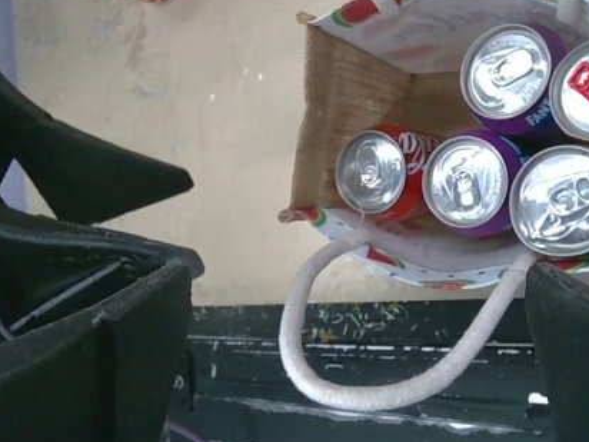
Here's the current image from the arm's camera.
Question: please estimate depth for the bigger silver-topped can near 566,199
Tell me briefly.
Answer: Somewhere near 255 mm.

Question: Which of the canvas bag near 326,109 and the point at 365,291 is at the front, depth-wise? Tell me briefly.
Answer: It's the canvas bag near 326,109.

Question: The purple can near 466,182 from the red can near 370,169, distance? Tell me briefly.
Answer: I'd say 66 mm.

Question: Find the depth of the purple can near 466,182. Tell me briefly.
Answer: Approximately 321 mm.

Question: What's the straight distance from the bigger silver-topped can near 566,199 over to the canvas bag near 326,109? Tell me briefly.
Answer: roughly 173 mm

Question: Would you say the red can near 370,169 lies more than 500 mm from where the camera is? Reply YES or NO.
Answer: NO.

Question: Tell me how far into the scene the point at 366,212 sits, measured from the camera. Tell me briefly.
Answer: It's roughly 364 mm from the lens.

